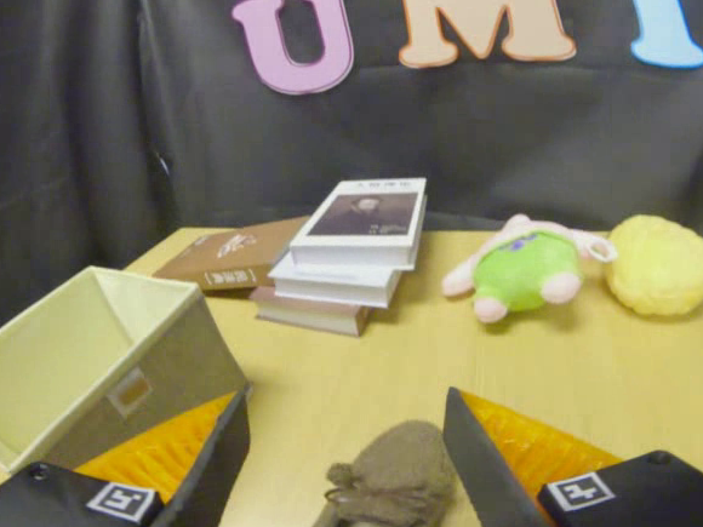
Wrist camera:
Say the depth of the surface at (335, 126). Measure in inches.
Roughly 33.5 inches from the viewpoint.
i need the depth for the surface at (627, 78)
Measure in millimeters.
Estimated at 535 millimeters.
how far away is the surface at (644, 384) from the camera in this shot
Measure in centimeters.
The depth is 33.1 centimeters.
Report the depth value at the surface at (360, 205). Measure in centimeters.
63.1 centimeters, roughly.
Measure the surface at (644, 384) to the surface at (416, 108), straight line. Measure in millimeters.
Estimated: 700 millimeters.
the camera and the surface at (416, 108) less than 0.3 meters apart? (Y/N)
N
